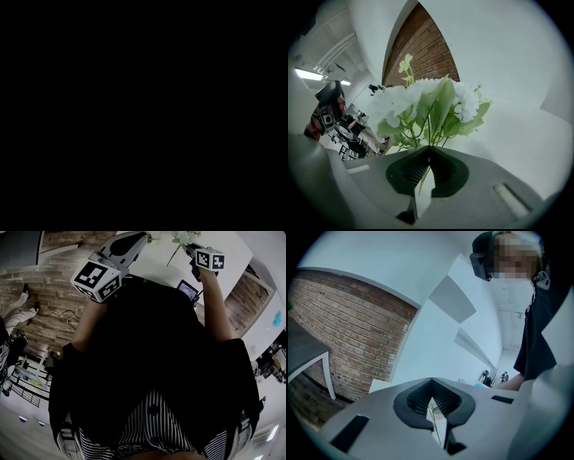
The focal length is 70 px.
Prompt: Which is closer to where the photo was taken from, the surface at column 461, row 331 or the surface at column 469, row 365?
Response: The surface at column 461, row 331.

Prompt: In terms of depth, which comes first from the camera: the surface at column 445, row 371 or the surface at column 367, row 343?
Response: The surface at column 367, row 343.

Prompt: If you stretched a string from the surface at column 458, row 304 straight to the surface at column 367, row 343, how long would it be? Roughly is fine.
Response: 0.81 m.

Prompt: I want to know how far the surface at column 461, row 351 is from the camera. Roughly is fine.
Response: 1.02 m.

Prompt: Report the depth value at the surface at column 441, row 295. Roughly is fine.
Response: 0.41 m.

Prompt: Work out how far the surface at column 461, row 331 is from the surface at column 445, row 371. Roughly is fine.
Response: 0.60 m.

Prompt: Using depth, how far is the surface at column 461, row 351 from the surface at column 441, row 295? Roughly is fine.
Response: 0.87 m.

Prompt: How far back from the lens is the surface at column 458, row 304? Roughly is fine.
Response: 0.46 m.

